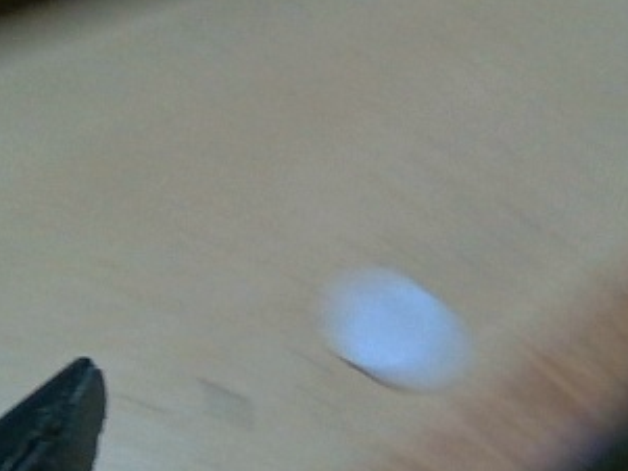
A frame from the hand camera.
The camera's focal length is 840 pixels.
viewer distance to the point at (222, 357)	163 mm.
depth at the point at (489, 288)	179 mm.
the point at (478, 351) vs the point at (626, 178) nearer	The point at (478, 351).
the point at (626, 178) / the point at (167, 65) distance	117 mm.
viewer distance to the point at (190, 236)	179 mm.
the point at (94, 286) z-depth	169 mm.
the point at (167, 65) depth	207 mm.
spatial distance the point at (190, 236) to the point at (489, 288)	65 mm.
